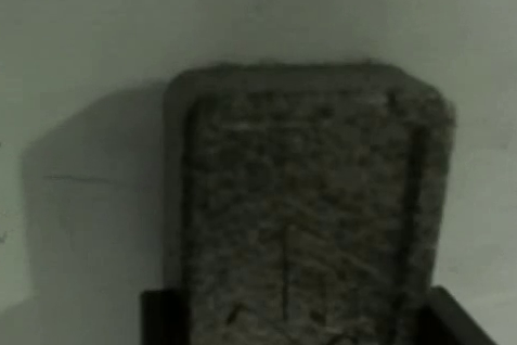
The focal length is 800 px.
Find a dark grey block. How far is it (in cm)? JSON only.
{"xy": [318, 141], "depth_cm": 14.7}
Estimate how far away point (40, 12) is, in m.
0.175
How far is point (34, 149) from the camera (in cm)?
18.4
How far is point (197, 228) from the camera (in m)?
0.150
